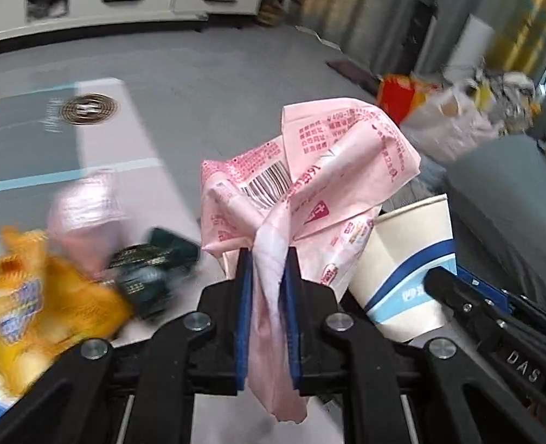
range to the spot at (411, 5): 160.0 centimetres
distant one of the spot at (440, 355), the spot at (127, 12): The spot at (127, 12)
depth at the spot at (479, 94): 101.2 centimetres
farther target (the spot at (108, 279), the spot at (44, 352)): The spot at (108, 279)
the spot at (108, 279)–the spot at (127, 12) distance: 176.7 centimetres
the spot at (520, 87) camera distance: 95.1 centimetres
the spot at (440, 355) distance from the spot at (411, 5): 218.7 centimetres
